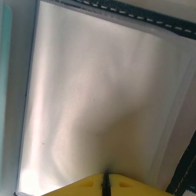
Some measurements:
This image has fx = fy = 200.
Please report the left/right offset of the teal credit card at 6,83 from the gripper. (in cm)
3.9 cm left
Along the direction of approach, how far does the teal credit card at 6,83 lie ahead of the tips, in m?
0.006 m
